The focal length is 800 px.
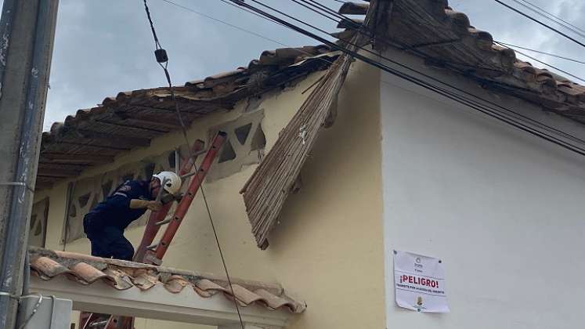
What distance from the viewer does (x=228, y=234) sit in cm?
816

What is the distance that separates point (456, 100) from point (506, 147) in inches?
34.1

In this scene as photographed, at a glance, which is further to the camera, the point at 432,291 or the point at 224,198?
the point at 224,198

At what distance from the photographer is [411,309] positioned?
6.67 meters

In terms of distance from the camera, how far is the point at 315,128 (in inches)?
279

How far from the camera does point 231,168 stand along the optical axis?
8438mm

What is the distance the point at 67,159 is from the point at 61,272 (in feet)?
14.6

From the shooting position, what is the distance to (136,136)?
9.42 meters

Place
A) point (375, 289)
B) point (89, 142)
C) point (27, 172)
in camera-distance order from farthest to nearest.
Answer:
point (89, 142)
point (375, 289)
point (27, 172)

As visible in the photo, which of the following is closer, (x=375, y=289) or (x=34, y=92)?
(x=34, y=92)

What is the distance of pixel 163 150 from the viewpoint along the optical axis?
9414 mm

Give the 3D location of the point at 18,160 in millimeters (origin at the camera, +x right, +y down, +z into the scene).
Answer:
(-1383, -22, 4031)

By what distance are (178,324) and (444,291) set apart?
2819mm

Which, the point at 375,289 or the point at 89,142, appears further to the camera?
the point at 89,142

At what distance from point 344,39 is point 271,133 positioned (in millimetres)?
1466

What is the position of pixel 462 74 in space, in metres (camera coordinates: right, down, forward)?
(1.68, -0.88, 7.88)

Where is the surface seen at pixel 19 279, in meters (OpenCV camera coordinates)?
(-1.33, 0.56, 3.91)

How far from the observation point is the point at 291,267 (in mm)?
7391

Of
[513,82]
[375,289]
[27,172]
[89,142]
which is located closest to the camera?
[27,172]

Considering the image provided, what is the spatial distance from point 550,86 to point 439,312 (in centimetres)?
258

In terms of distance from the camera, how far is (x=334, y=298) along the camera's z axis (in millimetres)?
6926

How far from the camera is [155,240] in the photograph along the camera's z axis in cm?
897

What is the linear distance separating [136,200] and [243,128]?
1.40m
